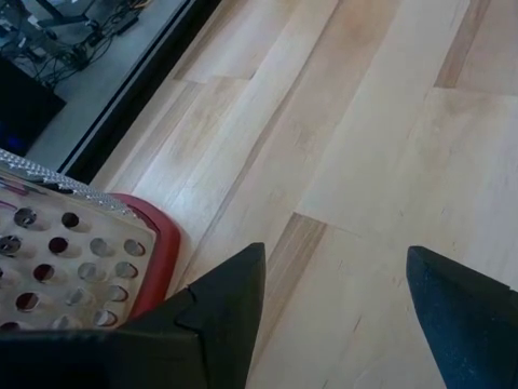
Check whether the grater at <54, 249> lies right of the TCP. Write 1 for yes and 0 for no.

0

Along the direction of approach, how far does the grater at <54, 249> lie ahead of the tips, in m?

Estimated 0.042m.

